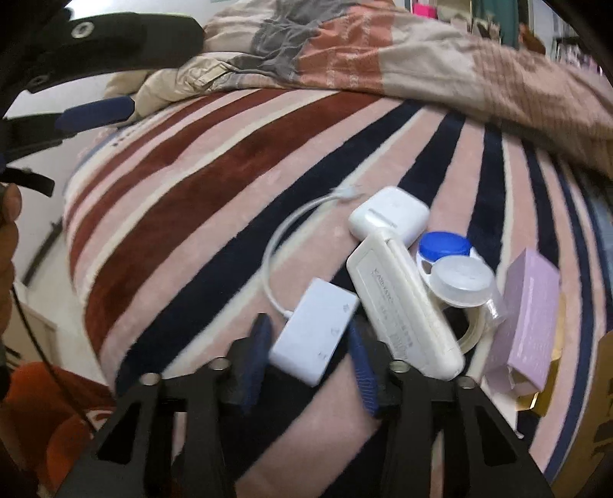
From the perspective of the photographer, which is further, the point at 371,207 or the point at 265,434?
the point at 371,207

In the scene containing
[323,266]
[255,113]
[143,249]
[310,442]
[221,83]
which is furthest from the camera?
[221,83]

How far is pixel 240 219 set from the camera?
16.6cm

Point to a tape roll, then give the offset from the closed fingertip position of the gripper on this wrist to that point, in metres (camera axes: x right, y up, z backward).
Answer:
[473, 337], offset (0.080, 0.000, 0.041)

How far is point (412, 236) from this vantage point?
0.134 metres

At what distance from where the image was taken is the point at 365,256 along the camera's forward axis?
12.2 cm

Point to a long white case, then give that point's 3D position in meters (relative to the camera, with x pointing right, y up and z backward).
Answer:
(402, 302), at (0.043, -0.018, -0.097)

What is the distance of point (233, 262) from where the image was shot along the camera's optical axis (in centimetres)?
14.6

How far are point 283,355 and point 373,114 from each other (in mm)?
298

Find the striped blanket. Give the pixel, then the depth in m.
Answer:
[191,172], 0.214 m

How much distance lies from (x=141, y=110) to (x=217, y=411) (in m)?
0.680

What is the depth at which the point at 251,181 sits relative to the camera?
190 mm

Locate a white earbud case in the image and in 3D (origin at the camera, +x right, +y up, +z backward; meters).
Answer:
[388,216], at (0.051, 0.028, -0.137)

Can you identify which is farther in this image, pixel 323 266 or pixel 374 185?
pixel 374 185

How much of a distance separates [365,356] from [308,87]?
1.417ft

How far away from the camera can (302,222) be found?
160mm

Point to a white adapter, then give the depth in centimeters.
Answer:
[314,330], 10.7 centimeters

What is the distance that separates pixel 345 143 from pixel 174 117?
1.196ft

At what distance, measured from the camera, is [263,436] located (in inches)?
3.53

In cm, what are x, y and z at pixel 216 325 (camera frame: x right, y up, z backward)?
(-5.0, -3.6, -12.3)

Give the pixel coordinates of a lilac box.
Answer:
[530,317]

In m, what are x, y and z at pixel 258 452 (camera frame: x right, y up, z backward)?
(-0.023, -0.093, -0.085)

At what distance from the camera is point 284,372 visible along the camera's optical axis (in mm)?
108
